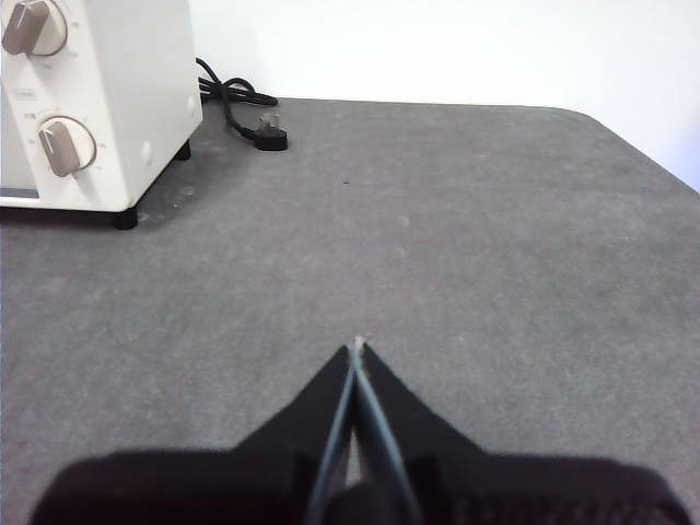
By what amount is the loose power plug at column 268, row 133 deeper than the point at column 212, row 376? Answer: 27.8 cm
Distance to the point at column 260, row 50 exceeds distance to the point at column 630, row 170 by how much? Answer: 11.7 cm
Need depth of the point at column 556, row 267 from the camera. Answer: 38.8 cm
